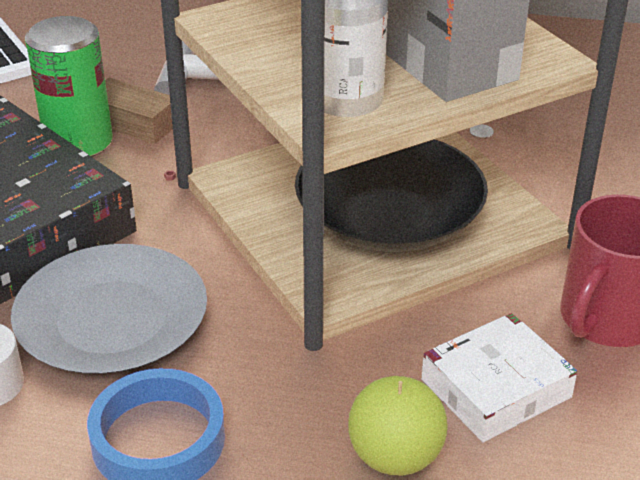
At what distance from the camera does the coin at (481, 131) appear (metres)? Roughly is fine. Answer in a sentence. The distance from the camera to the coin at (481, 131) is 1.10 meters.
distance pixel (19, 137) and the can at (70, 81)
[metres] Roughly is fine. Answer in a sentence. The vector from pixel (19, 137) to the can at (70, 81) has a length of 0.07 meters.
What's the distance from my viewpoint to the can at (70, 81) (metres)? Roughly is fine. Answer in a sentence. The can at (70, 81) is at a depth of 1.01 meters.
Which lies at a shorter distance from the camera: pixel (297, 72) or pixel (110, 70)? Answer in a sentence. Between pixel (297, 72) and pixel (110, 70), the one that comes first in depth is pixel (297, 72).
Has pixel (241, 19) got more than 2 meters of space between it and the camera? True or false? False
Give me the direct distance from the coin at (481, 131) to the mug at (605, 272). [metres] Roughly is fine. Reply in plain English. Straight-line distance, the coin at (481, 131) to the mug at (605, 272): 0.32 meters.
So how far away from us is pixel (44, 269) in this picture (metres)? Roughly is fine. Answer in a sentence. From the lens, pixel (44, 269) is about 0.91 meters away.
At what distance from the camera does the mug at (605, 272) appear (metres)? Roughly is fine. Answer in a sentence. From where the picture was taken, the mug at (605, 272) is about 0.82 meters away.
